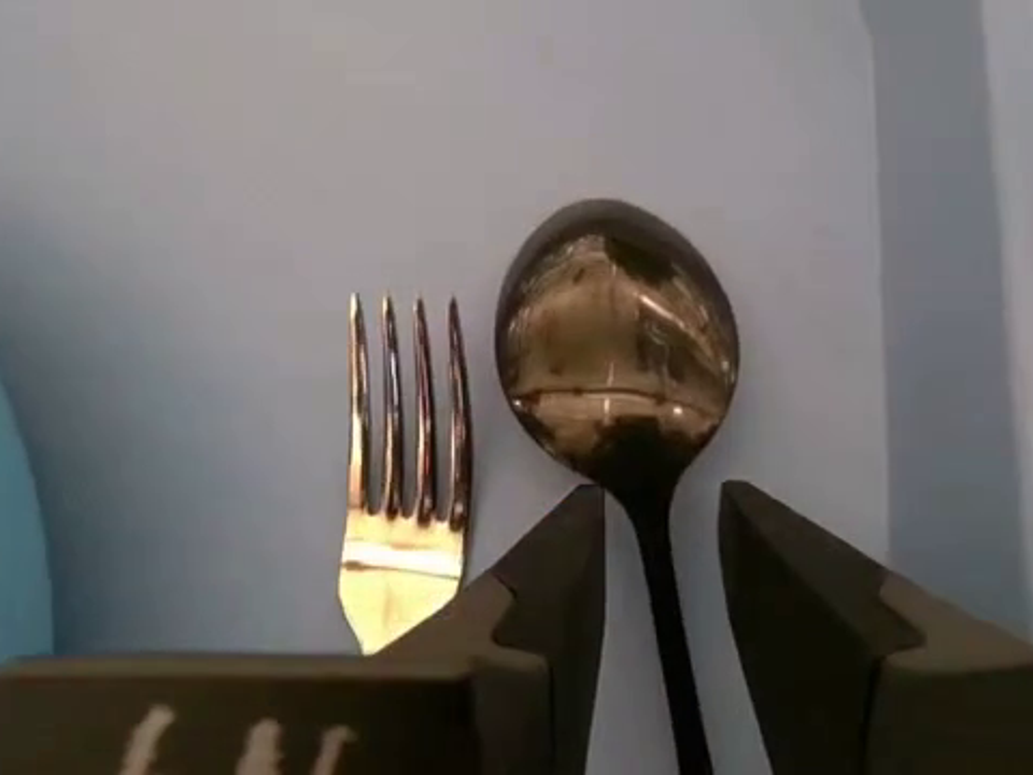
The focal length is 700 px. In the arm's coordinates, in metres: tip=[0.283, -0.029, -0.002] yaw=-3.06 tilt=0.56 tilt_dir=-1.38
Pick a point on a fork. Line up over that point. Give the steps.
Fork: pixel (403, 575)
Where the gripper would land: (658, 509)
Offset right in the picture ≈ -0.042 m
Offset up in the picture ≈ -0.011 m
Picture right, in the arm's axes = (cos(yaw), sin(yaw)) = (cos(-3.06), sin(-3.06)) = (-0.997, -0.082)
Picture up, in the arm's axes = (-sin(yaw), cos(yaw)) = (0.082, -0.997)
Move = offset right · picture right + offset up · picture up = -0.042 · (-0.997, -0.082) + (-0.011) · (0.082, -0.997) = (0.041, 0.014) m
Target = tip + move = (0.283, -0.029) + (0.041, 0.014) = (0.324, -0.015) m
Distance to move = √(0.041² + 0.014²) = 0.043 m
Lined up before the move (within 0.02 m)? 0.043 ≥ 0.02, so no
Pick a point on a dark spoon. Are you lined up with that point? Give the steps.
Dark spoon: pixel (614, 343)
Where the gripper would land: (658, 509)
Offset right in the picture ≈ -0.007 m
Offset up in the picture ≈ 0.026 m
Picture right, in the arm's axes = (cos(yaw), sin(yaw)) = (cos(-3.06), sin(-3.06)) = (-0.997, -0.082)
Picture up, in the arm's axes = (-sin(yaw), cos(yaw)) = (0.082, -0.997)
Move = offset right · picture right + offset up · picture up = -0.007 · (-0.997, -0.082) + 0.026 · (0.082, -0.997) = (0.009, -0.025) m
Target = tip + move = (0.283, -0.029) + (0.009, -0.025) = (0.292, -0.054) m
Distance to move = √(0.009² + (-0.025)²) = 0.027 m
Lined up (within 0.02 m)? 0.027 ≥ 0.02, so no
